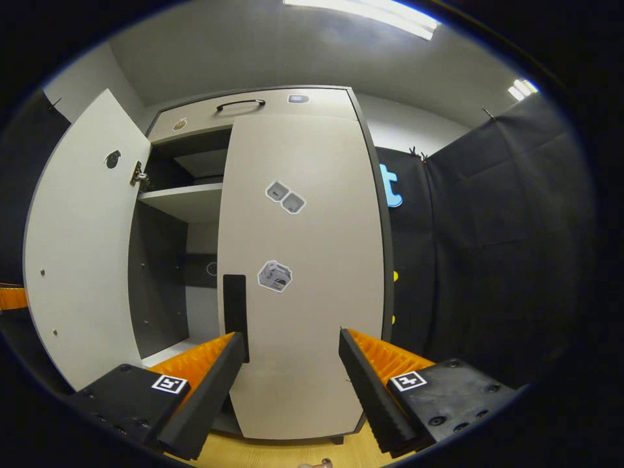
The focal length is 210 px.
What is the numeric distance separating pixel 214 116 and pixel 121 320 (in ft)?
1.801

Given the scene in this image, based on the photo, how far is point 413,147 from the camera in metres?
1.256

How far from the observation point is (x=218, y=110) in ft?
1.248

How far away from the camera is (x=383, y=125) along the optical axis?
1.416 meters

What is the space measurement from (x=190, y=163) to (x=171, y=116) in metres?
0.188

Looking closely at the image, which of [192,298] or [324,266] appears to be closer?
[324,266]

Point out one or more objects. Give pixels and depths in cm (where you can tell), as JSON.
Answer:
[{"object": "shelf", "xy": [182, 198], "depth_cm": 38.6}, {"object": "wooden tabletop", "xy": [273, 452]}]

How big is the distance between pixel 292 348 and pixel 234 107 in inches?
22.30

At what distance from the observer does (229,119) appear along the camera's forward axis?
1.226 feet

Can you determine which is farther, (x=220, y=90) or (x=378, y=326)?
(x=220, y=90)

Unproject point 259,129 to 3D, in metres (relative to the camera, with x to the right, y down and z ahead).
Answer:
(-0.091, -0.221, 0.329)

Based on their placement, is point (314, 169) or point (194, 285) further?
point (194, 285)

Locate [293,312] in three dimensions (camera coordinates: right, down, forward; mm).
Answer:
(-23, 122, 266)

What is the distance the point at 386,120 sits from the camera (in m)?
1.447

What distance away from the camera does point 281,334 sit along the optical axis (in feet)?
0.843

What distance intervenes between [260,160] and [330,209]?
0.476 ft

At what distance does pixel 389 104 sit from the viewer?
1547 millimetres

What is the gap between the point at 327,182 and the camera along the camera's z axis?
31.4 cm
